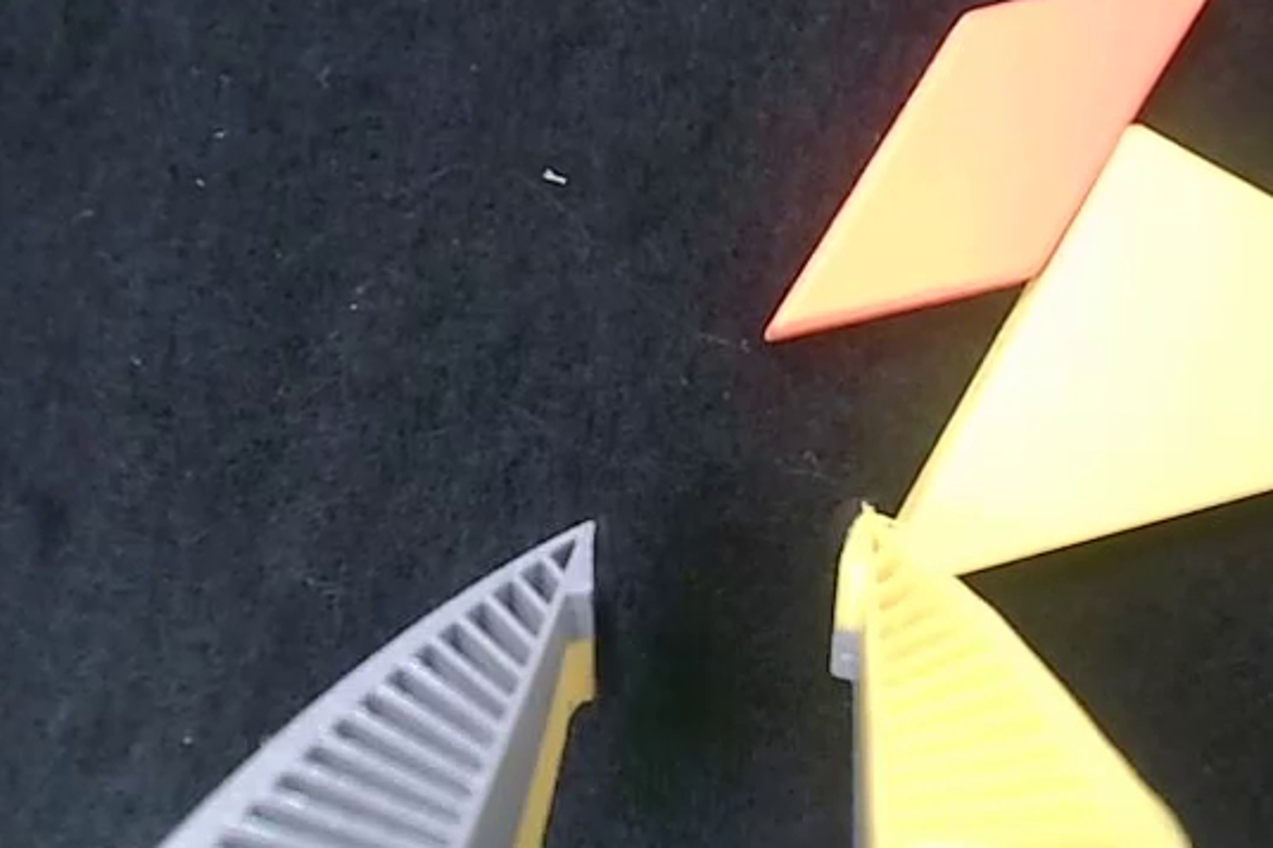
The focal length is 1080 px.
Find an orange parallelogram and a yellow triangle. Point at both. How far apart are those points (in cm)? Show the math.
Orange parallelogram: pixel (982, 169), depth ≈ 13.9 cm
Yellow triangle: pixel (1210, 347), depth ≈ 13.6 cm
Offset across the image ≈ 3.6 cm
Depth offset = 13.9 - 13.6 = 0.3 cm
Straight-line distance = √(offset across the image² + depth offset²) = √(3.6² + 0.3²) = 3.6 cm
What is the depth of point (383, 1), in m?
0.146
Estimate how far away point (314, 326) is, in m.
0.143
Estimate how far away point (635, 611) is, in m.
0.141
